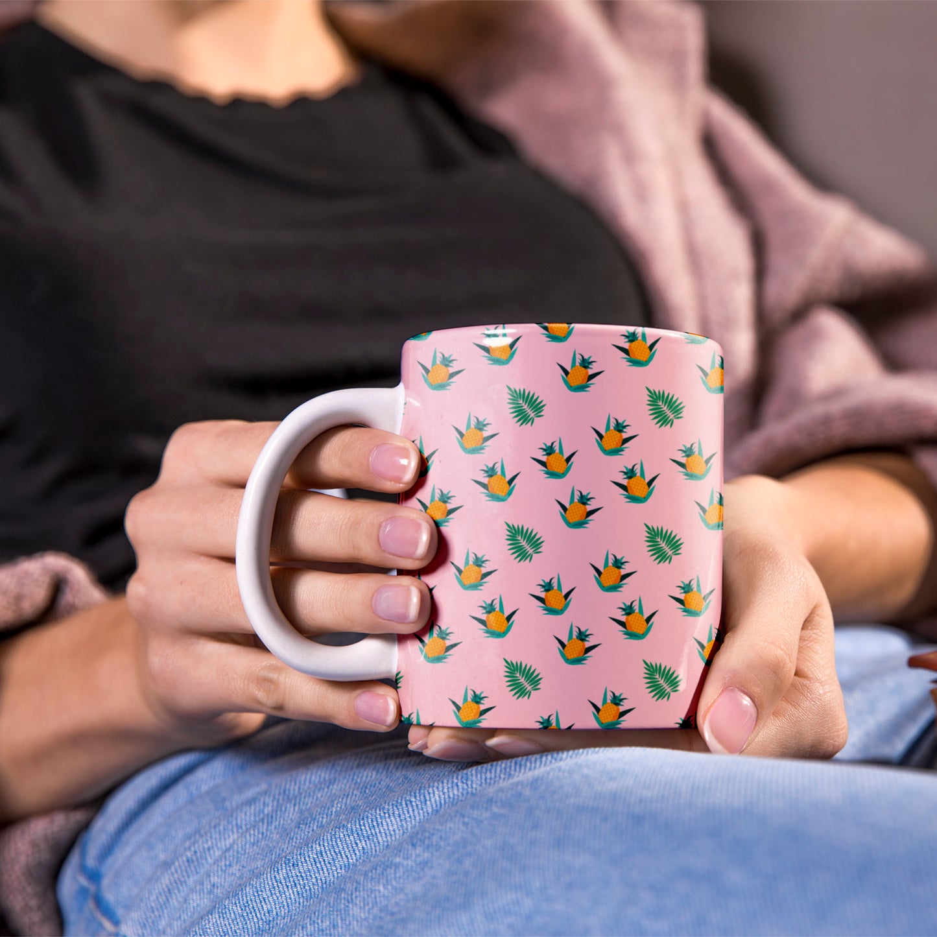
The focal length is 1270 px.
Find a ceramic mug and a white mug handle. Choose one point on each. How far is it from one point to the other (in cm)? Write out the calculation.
Ceramic mug: at (536, 524), depth ≈ 31.5 cm
White mug handle: at (262, 522), depth ≈ 32.9 cm
Difference across the image ≈ 7.0 cm
Depth difference = 32.9 - 31.5 = 1.4 cm
Total distance = √(difference across the image² + depth difference²) = √(7.0² + 1.4²) = 7.1 cm
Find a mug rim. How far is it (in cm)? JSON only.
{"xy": [578, 325], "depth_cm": 31.6}
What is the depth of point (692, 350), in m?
0.325
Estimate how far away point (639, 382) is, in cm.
31.7
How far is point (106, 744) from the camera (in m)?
0.440
